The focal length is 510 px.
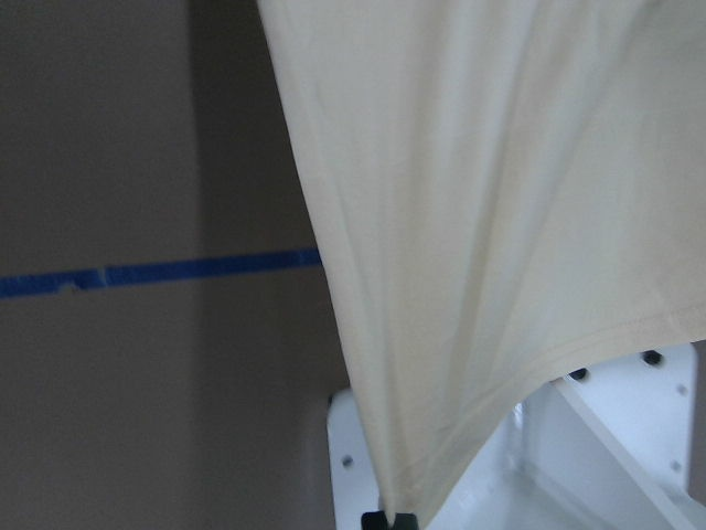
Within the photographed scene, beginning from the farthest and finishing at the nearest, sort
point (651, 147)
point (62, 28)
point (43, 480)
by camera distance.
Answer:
point (651, 147)
point (43, 480)
point (62, 28)

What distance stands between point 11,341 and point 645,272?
15.45 inches

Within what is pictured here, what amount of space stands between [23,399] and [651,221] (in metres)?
0.407

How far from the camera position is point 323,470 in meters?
0.355

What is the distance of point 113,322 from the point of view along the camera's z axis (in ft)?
0.966

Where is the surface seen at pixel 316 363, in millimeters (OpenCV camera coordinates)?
(-25, 63, 338)

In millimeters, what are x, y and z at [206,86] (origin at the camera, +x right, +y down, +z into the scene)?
(-83, -103, 291)

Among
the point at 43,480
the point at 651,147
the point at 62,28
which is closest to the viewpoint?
the point at 62,28

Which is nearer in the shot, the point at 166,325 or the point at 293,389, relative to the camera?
the point at 166,325

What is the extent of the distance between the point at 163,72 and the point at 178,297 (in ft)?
0.419

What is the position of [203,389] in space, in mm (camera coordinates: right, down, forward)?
(-93, 75, 318)

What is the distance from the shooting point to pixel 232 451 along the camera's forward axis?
0.332 m

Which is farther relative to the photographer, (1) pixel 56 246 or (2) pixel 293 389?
(2) pixel 293 389

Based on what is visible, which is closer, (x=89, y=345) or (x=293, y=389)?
(x=89, y=345)

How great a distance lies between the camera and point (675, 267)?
35.2cm

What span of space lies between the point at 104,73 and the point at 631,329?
0.356 metres

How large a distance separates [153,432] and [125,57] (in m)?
0.218

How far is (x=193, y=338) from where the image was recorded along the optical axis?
1.017ft

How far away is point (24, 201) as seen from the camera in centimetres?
27.9

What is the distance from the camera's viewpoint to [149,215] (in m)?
0.297

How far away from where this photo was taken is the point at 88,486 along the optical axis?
307 mm

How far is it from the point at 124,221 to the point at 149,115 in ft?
0.202

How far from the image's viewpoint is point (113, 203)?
292 mm
